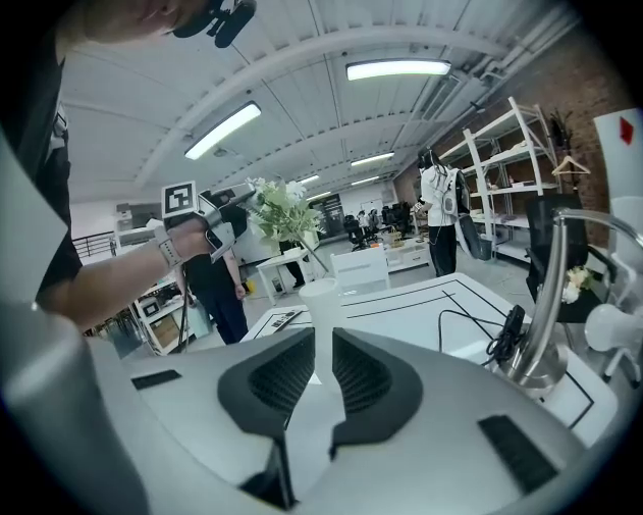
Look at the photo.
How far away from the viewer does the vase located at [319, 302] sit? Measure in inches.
8 inches
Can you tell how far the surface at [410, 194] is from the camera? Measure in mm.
4349 millimetres
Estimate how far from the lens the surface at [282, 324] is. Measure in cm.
48 centimetres
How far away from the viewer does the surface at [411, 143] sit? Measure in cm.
339 centimetres
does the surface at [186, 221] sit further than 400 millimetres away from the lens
no
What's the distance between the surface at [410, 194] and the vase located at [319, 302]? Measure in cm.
547 centimetres
